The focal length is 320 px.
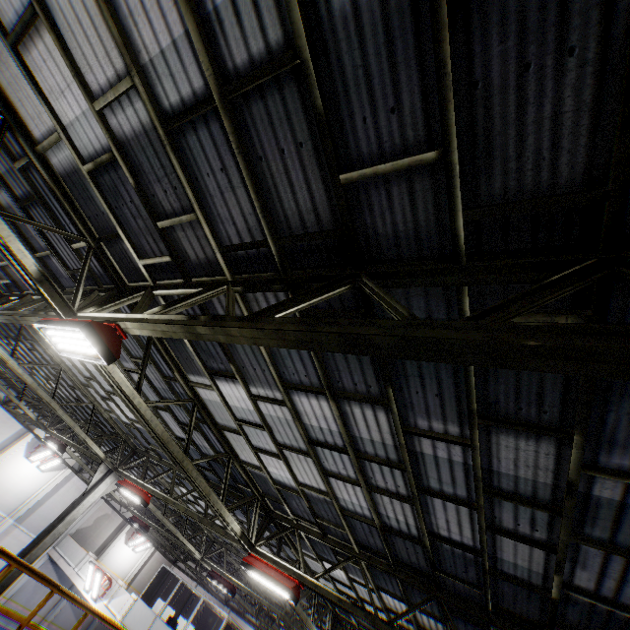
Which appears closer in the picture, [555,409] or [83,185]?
[555,409]

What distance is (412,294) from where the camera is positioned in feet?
10.4

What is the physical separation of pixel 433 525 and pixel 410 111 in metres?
6.19

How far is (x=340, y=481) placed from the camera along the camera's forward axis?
625 cm

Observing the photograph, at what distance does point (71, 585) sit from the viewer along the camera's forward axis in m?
24.5

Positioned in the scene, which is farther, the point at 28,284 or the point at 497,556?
the point at 28,284

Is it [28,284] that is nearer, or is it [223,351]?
[223,351]

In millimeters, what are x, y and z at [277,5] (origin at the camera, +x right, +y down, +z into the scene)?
(-282, -2303, 2344)

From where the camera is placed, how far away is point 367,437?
4934 mm

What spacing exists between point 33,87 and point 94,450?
12.5 m

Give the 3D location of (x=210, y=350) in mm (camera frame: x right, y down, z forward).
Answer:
(-1923, 659, 5777)

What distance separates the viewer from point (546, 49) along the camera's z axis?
184cm

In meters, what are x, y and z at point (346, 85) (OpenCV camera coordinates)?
(0.24, -1.77, 2.42)

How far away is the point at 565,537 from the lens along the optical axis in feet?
13.0

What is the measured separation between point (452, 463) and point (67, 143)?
6.82 m

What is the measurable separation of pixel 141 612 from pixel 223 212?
24.6m

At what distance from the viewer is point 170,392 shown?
7938mm

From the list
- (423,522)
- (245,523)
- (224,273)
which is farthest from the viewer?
(245,523)

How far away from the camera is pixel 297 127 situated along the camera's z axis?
2.77 meters

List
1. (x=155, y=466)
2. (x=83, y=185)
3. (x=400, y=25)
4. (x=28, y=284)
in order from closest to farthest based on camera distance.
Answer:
(x=400, y=25), (x=83, y=185), (x=28, y=284), (x=155, y=466)

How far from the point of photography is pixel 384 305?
2588mm

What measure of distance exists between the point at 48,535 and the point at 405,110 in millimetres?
15945

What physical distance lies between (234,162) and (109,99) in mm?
1675
